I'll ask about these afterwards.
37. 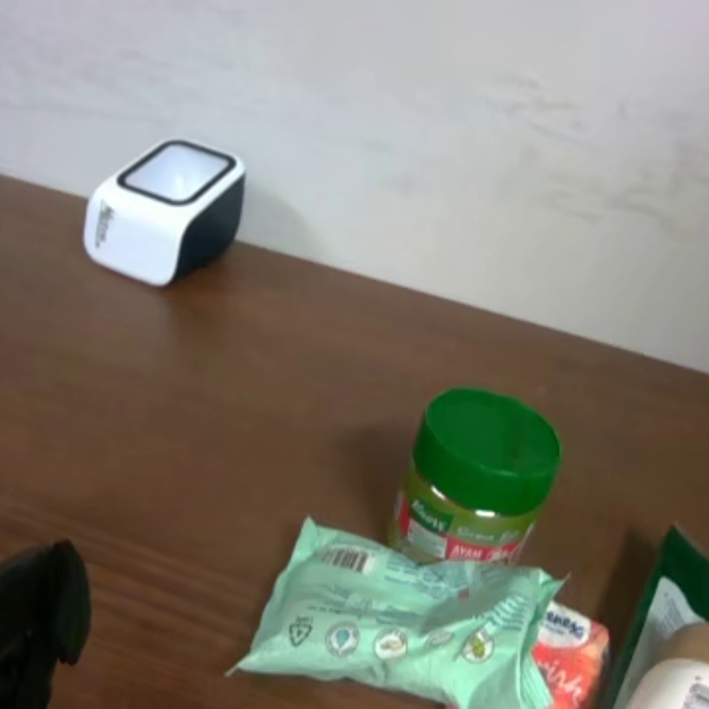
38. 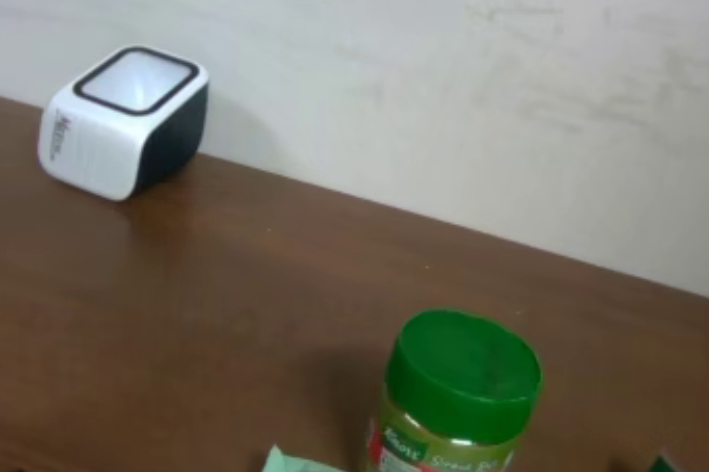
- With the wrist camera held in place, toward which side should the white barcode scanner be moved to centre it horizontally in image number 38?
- right
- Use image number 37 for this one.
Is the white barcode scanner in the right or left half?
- left
